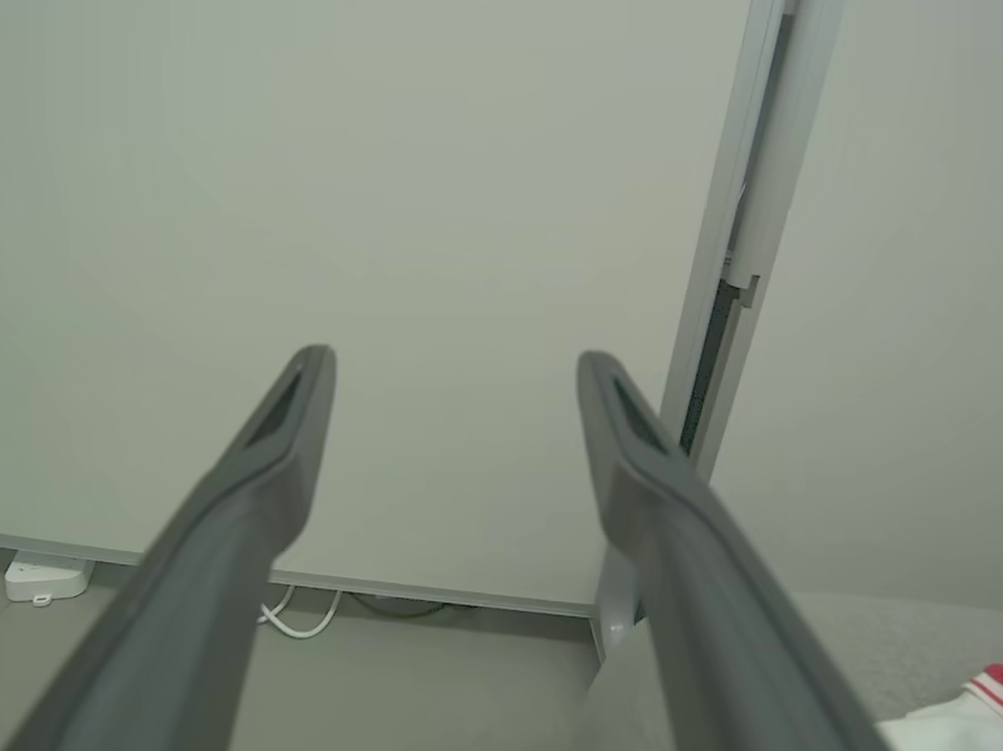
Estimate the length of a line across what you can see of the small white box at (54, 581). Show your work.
True span ≈ 9.9 cm
Edges: (5, 575), (86, 586)
Span in the image = √((86 - 5)² + (586 - 575)²) = 82 px
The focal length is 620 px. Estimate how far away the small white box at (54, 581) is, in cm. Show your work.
Depth = focal length · true span / span in the image = 620 · 9.9 / 82 = 74.9 cm
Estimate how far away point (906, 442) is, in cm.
65.2
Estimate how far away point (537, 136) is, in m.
0.57
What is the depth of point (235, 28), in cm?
55.1
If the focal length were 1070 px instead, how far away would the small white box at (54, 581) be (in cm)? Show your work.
Depth = focal length · true span / span in the image = 1070 · 9.9 / 82 = 129.2 cm
